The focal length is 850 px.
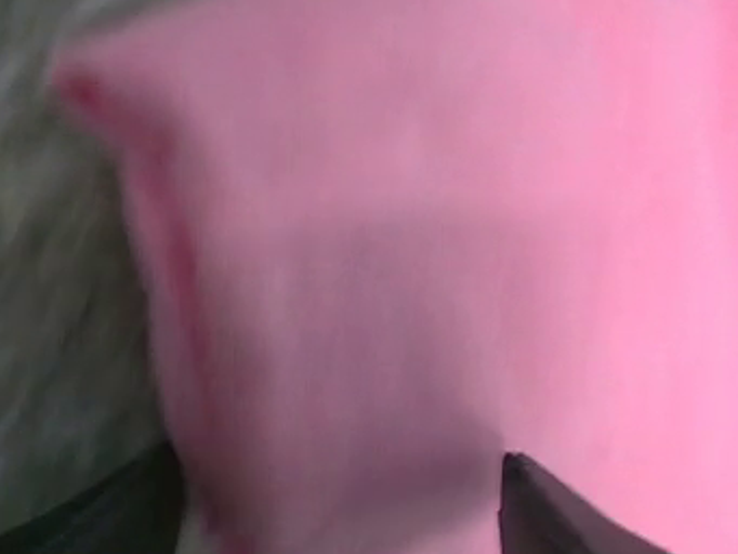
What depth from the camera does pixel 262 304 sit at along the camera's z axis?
127mm

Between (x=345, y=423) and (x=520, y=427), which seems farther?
(x=520, y=427)

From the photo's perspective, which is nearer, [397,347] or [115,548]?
[115,548]

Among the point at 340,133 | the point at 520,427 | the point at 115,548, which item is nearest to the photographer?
the point at 115,548

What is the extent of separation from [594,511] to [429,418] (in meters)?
0.04

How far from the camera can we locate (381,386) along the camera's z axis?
0.14 m

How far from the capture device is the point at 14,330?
128 millimetres

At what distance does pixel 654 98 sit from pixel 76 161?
105 mm

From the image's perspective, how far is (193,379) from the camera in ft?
0.42

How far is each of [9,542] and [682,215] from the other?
5.44 inches

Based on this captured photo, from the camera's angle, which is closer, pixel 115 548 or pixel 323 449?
pixel 115 548

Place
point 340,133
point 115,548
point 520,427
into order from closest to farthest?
point 115,548 < point 340,133 < point 520,427

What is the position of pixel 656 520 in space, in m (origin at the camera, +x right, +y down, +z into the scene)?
(0.066, 0.056, 0.189)

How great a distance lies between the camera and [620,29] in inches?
6.20

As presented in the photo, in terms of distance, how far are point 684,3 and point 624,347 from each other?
67mm

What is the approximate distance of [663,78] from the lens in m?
0.17

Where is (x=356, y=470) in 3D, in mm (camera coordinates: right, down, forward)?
(-2, 33, 140)

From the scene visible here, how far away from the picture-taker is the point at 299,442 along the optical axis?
13.4 centimetres

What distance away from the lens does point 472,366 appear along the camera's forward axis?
14.9 centimetres

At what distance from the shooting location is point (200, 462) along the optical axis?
0.14 m

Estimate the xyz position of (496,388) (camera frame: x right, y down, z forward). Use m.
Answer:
(0.023, 0.020, 0.152)

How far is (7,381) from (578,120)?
4.17 inches

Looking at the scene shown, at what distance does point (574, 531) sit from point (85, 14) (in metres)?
0.10
